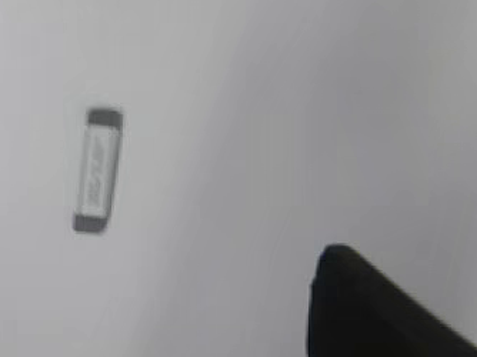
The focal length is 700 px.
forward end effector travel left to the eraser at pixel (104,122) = 21.1 cm
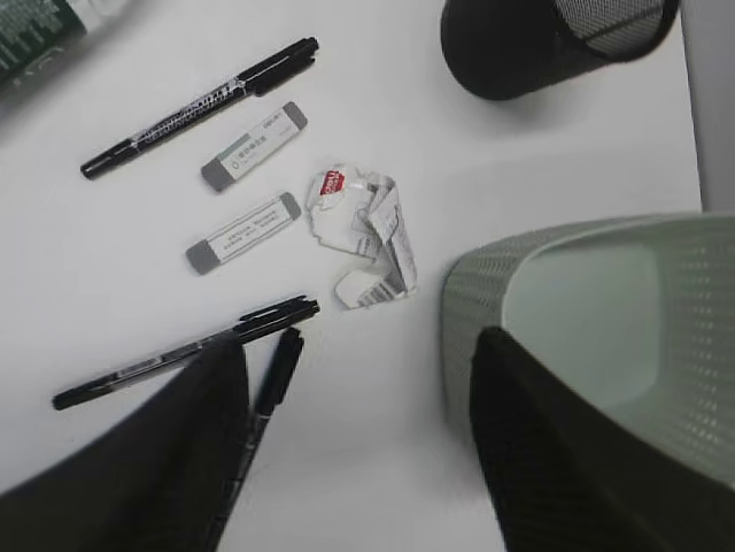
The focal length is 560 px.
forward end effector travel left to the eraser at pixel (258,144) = 20.1 cm
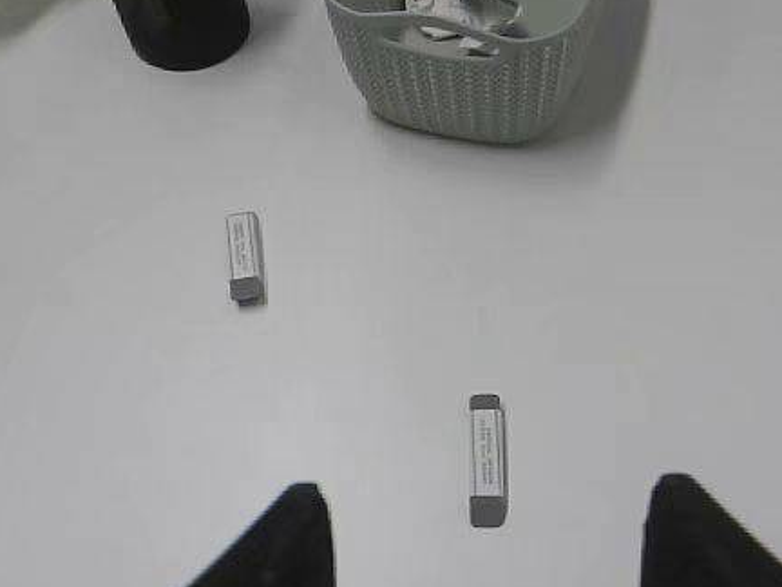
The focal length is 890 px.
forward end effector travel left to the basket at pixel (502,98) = 40.5 cm
